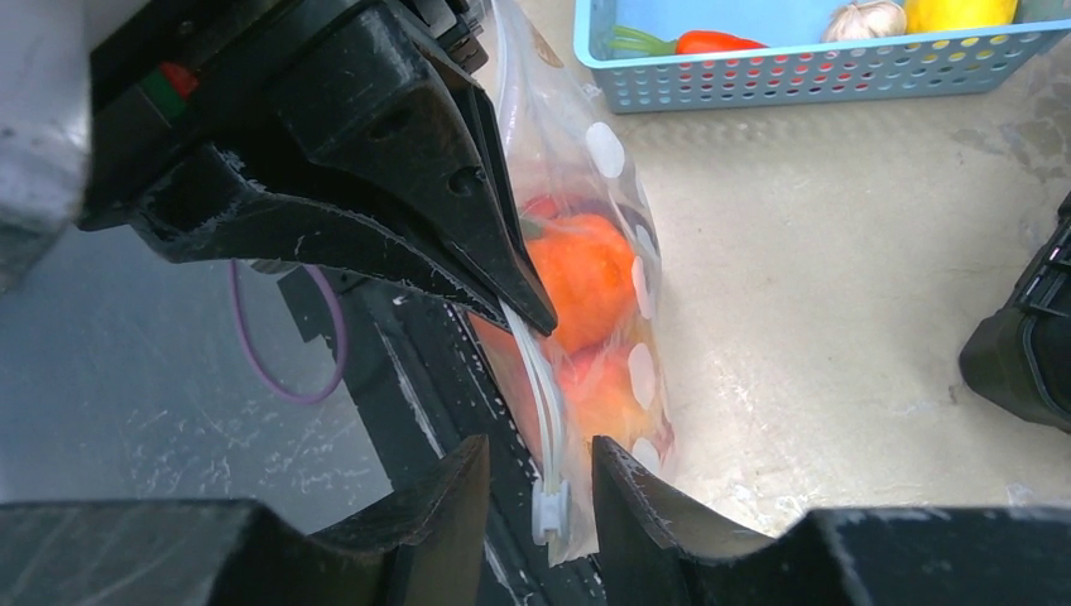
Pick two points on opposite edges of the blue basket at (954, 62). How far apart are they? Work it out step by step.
Physical span ≈ 28.0 cm
Opposite edges: (577, 56), (1032, 56)
Span in the image = 1032 - 577 = 455 px
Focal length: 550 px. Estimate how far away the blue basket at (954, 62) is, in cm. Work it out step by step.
Distance from the camera = focal length · physical span / span in the image = 550 · 28.0 / 455 = 33.8 cm
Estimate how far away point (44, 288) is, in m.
0.556
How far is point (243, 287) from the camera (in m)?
0.499
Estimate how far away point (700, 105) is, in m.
0.415
